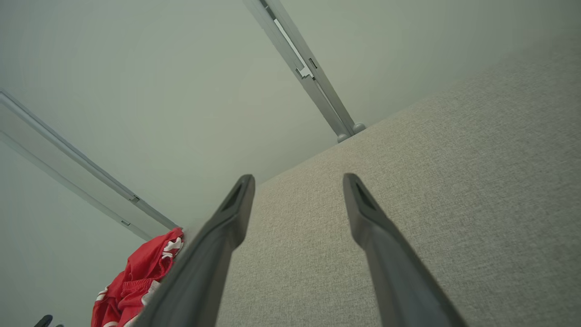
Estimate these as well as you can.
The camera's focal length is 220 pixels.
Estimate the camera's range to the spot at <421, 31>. 505 mm, roughly.
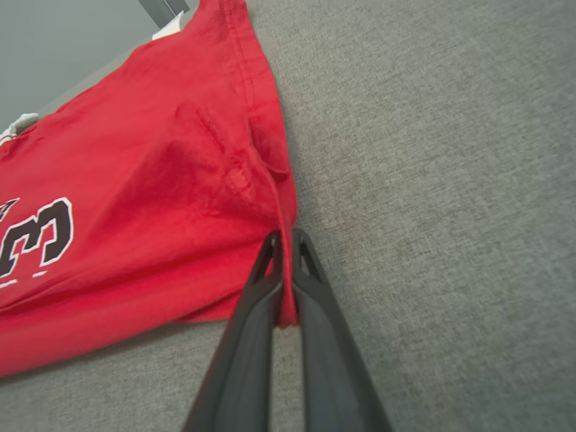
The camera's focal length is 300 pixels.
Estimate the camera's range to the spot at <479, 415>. 84 mm, roughly.
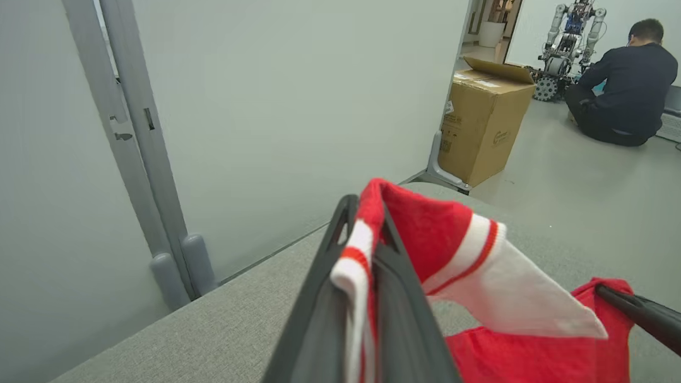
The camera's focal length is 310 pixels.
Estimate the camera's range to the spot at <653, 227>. 969 mm, roughly.
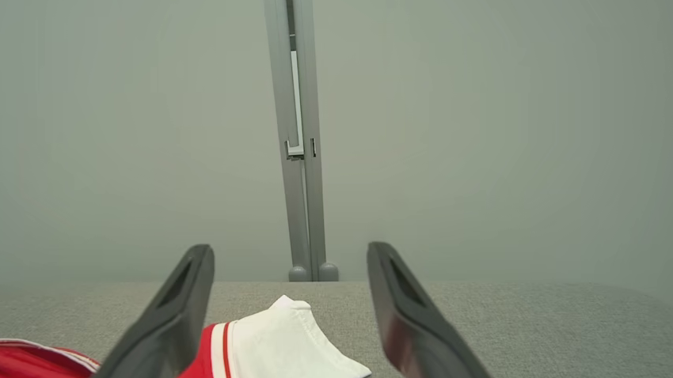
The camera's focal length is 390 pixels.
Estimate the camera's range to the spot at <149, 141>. 659 mm, roughly.
